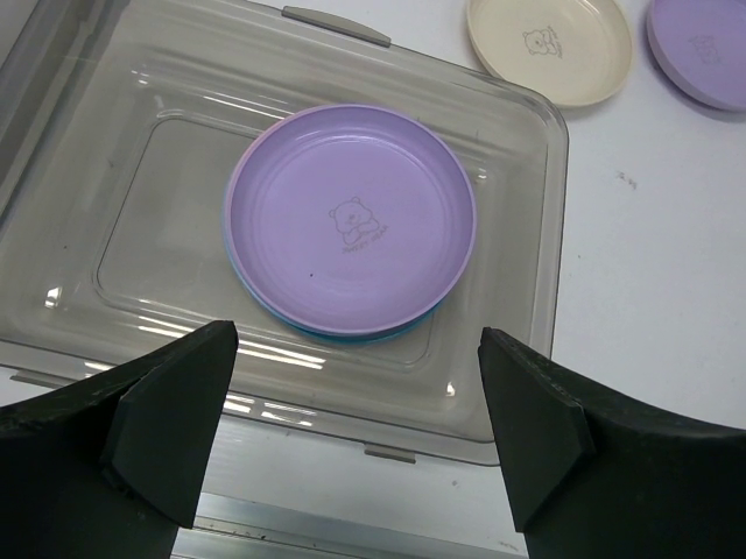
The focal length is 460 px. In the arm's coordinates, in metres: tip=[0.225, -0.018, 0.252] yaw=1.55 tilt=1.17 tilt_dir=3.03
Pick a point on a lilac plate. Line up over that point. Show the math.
Lilac plate: pixel (351, 210)
Going straight down, the gripper lands at: (310, 383)
Error right in the image ≈ 0.025 m
Error up in the image ≈ 0.139 m
Image right, in the arm's axes = (cos(yaw), sin(yaw)) = (cos(1.55), sin(1.55)) = (0.021, 1.000)
Image up, in the arm's axes = (-sin(yaw), cos(yaw)) = (-1.000, 0.021)
Move = error right × image right + error up × image up = 0.025 × (0.021, 1.000) + 0.139 × (-1.000, 0.021) = (-0.138, 0.028) m
Goal = tip + move = (0.225, -0.018) + (-0.138, 0.028) = (0.087, 0.010) m
Distance to move = √((-0.138)² + 0.028²) = 0.141 m
Lined up before the move (within 0.02 m)? 0.141 ≥ 0.02, so no
